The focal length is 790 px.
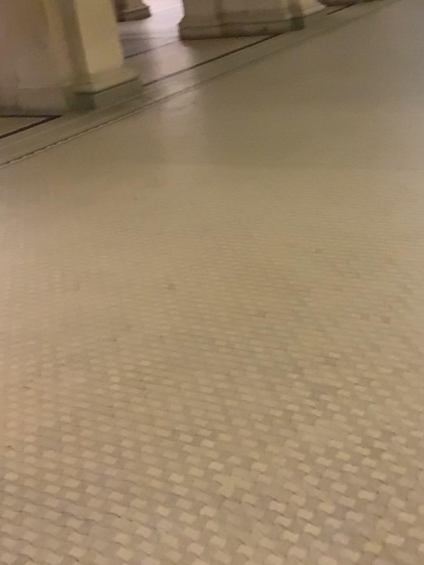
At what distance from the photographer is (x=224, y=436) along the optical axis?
7.64 feet

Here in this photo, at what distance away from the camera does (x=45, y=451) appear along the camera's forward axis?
2.41 metres

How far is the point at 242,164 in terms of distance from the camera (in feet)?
15.6

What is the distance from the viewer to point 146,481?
2.21 meters

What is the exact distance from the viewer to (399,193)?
391 cm

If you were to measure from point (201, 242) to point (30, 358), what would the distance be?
109cm

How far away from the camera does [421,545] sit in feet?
5.95

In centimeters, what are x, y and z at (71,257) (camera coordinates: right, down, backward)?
(-68, -12, -383)

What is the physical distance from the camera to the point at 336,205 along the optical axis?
3.90m

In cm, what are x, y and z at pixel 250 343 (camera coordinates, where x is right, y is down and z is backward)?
(14, 21, -280)

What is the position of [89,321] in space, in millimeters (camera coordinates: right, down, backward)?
(-482, 150, -3169)

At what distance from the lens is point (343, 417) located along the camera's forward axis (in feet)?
7.58

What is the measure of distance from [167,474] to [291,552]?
1.55ft

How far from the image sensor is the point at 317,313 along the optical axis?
2.91 metres
